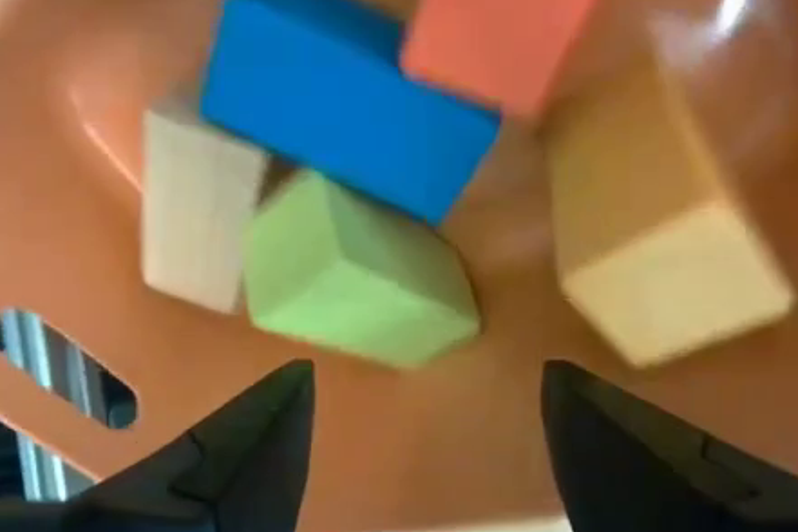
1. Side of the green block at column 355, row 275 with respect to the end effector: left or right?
left
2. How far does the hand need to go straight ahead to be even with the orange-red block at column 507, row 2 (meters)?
about 0.013 m
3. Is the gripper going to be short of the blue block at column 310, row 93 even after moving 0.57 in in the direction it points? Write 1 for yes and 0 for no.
1
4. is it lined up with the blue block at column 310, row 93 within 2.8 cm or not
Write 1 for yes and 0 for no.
0
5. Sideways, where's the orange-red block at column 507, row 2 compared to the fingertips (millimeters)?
right 12 mm
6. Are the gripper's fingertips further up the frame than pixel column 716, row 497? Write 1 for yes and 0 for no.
1
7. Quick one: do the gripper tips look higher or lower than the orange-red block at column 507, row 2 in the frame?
lower
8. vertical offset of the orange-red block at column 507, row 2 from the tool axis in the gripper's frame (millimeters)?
up 65 mm
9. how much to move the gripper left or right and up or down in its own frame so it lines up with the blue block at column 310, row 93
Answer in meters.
left 0.023 m, up 0.049 m
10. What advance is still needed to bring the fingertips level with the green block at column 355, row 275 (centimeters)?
about 3.1 cm
